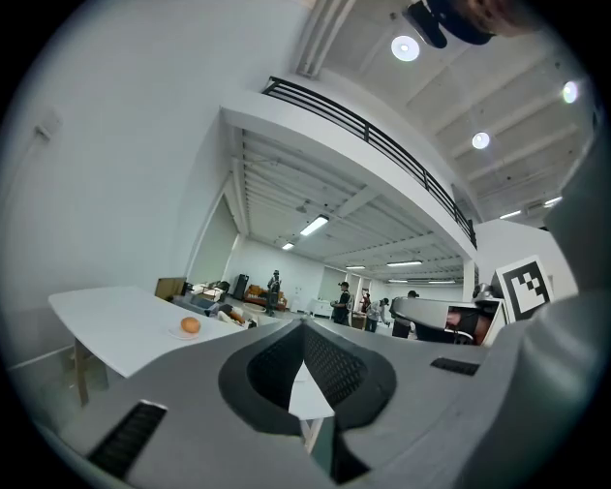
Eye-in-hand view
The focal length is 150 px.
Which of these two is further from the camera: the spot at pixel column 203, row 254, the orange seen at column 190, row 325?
spot at pixel column 203, row 254
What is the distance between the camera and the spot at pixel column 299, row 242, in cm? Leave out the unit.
551
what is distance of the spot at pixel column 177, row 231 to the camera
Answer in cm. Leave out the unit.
122
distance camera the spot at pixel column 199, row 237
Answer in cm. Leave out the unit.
175
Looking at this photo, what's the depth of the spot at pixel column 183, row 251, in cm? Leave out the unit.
145
